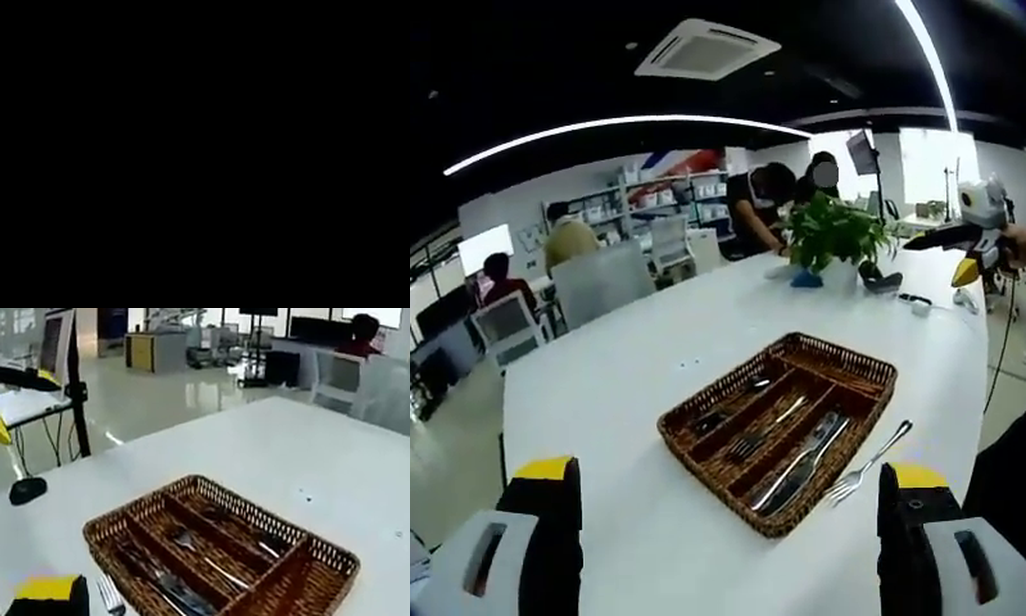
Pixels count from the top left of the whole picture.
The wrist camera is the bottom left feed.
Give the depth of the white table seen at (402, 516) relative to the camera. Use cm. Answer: 50.8 centimeters
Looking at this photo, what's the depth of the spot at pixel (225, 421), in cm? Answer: 97.0 centimeters
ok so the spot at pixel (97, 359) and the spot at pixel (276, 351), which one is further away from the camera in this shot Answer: the spot at pixel (97, 359)
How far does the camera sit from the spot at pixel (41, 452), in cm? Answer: 256.8 centimeters
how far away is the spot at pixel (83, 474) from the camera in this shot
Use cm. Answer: 67.4 centimeters
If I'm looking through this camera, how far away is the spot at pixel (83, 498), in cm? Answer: 59.3 centimeters
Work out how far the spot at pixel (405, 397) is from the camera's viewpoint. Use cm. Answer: 97.9 centimeters
